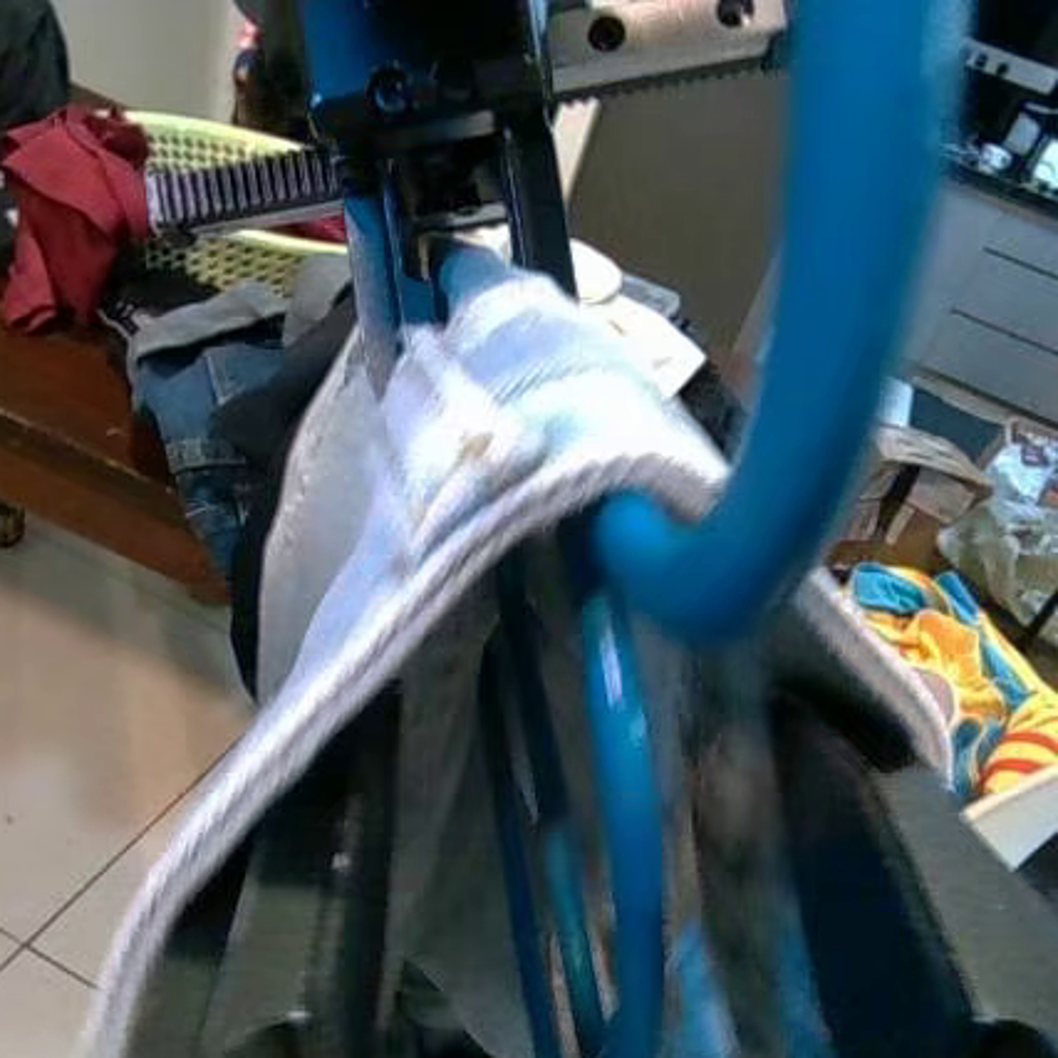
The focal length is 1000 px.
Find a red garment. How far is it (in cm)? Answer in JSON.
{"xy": [70, 162], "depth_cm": 61.2}
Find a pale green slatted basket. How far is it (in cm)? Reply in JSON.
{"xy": [187, 142], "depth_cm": 69.5}
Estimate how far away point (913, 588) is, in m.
0.796
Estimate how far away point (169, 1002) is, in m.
0.066
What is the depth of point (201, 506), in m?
0.524
